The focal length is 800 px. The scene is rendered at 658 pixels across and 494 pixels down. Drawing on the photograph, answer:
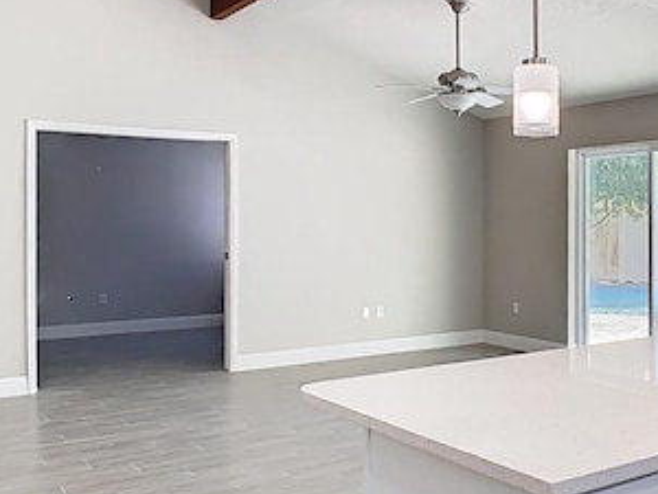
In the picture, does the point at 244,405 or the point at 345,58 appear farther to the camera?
the point at 345,58

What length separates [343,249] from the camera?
7.83 metres

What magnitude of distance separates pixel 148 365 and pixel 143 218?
9.92 feet

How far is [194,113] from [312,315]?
6.97ft

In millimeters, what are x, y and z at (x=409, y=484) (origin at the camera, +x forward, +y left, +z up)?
(1726, -179, -513)

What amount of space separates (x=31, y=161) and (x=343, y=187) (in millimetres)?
2675

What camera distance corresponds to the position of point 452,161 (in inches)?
330

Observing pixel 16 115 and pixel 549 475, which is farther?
pixel 16 115

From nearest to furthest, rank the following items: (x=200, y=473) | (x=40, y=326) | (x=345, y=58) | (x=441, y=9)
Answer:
(x=200, y=473) → (x=441, y=9) → (x=345, y=58) → (x=40, y=326)

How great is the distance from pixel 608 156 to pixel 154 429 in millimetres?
4639

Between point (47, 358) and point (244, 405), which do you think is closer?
point (244, 405)

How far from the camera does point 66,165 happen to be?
9970 millimetres

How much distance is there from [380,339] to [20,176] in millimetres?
3511

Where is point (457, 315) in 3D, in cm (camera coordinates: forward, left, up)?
(851, -140, -74)

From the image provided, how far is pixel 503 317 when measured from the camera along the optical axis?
839cm

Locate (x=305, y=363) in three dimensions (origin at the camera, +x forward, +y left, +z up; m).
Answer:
(7.64, 0.18, -1.09)

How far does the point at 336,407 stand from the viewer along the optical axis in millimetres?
1901

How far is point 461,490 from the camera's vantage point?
156 centimetres

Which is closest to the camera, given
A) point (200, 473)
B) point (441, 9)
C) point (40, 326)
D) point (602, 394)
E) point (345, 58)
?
point (602, 394)

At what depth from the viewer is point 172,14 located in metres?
7.03

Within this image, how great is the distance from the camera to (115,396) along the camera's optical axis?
21.5 feet

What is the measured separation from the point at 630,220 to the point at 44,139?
6575mm

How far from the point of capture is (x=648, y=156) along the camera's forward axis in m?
6.81
